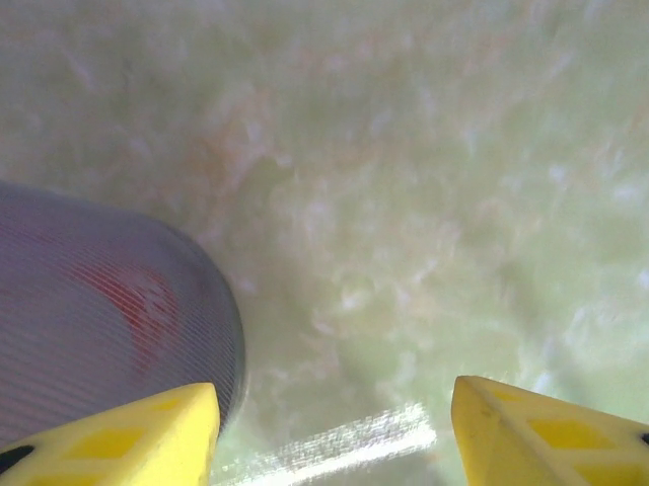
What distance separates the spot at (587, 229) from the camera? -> 24.9 cm
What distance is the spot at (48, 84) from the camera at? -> 32.0 cm
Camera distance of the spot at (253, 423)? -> 28.3 cm
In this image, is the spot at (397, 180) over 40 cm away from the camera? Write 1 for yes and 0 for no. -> 0
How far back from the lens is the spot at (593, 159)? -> 25.0 cm
